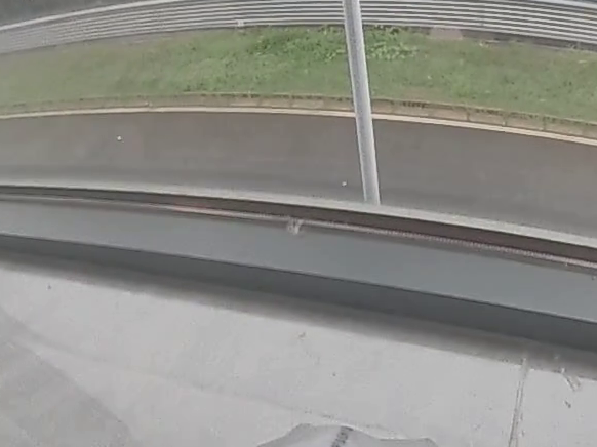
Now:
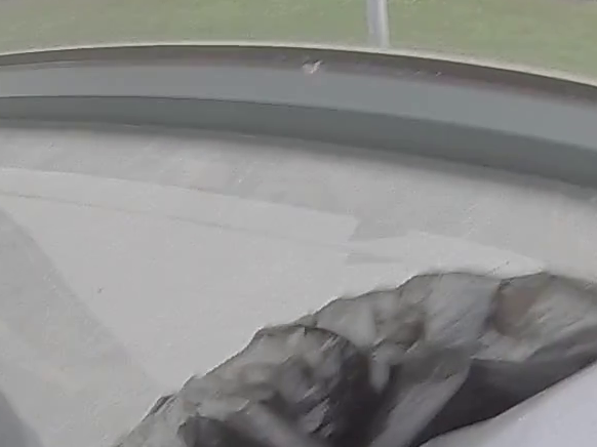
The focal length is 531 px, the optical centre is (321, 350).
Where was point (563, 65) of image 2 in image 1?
[531, 224]
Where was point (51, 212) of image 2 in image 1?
[54, 361]
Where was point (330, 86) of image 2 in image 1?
[312, 249]
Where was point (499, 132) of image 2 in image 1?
[469, 300]
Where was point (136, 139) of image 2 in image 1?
[131, 287]
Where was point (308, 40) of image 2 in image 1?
[290, 197]
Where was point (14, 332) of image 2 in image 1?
out of view
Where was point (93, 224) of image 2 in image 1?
[95, 378]
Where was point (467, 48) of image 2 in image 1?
[440, 209]
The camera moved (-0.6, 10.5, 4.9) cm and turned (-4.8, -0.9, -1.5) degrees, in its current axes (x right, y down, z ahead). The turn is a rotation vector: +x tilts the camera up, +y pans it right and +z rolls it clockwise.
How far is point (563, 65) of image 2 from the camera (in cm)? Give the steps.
Match in image 1: (531, 224)
Lens distortion: too large to triangulate
Estimated depth: about 42.8 cm
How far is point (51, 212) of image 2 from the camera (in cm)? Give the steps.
Match in image 1: (54, 361)
Lens distortion: too large to triangulate
Estimated depth: about 52.3 cm
